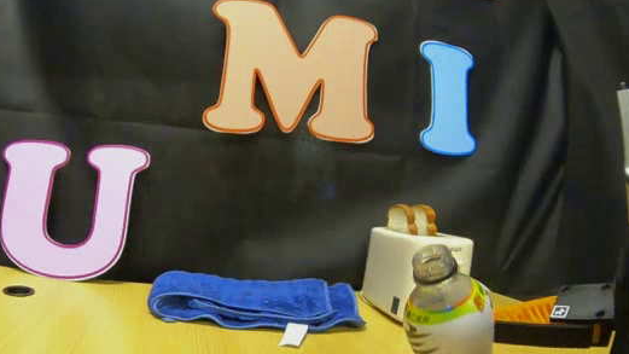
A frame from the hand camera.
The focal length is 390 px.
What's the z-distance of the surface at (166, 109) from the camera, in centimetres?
Somewhere near 78.1 centimetres.
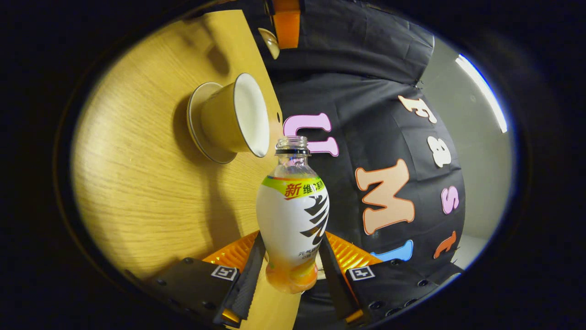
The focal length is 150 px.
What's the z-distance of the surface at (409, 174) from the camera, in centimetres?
Somewhere near 70.6 centimetres.
